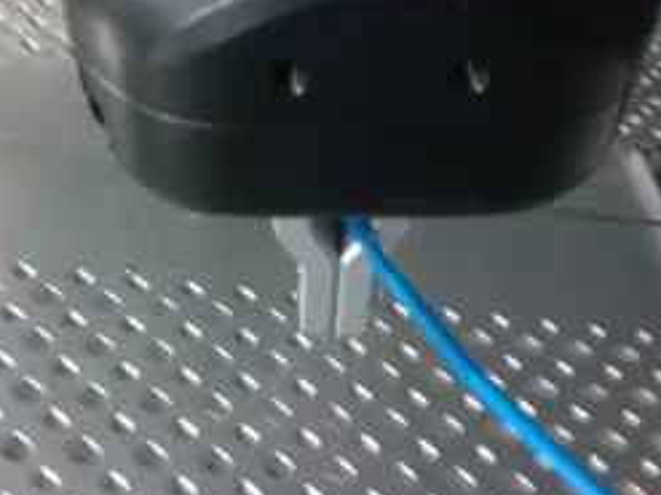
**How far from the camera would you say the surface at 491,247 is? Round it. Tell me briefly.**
The depth is 14 inches.

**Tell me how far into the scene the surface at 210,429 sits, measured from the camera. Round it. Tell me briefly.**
Somewhere near 10 inches.

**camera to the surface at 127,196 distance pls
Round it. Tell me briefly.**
I'd say 13 inches.

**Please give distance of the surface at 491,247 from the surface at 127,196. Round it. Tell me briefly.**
Roughly 6 inches in a straight line.

